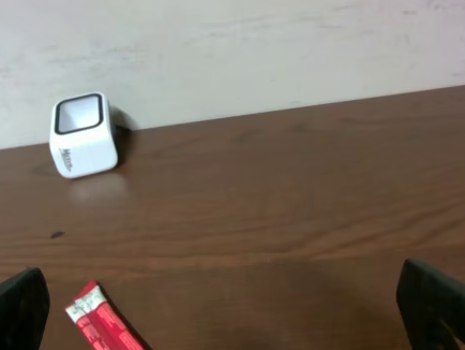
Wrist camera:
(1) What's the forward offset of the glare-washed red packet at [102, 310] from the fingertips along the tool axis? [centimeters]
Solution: About 14.0 centimeters along the axis.
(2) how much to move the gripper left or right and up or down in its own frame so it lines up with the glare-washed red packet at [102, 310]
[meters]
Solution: Go 0.096 meters to the left and 0.156 meters down.
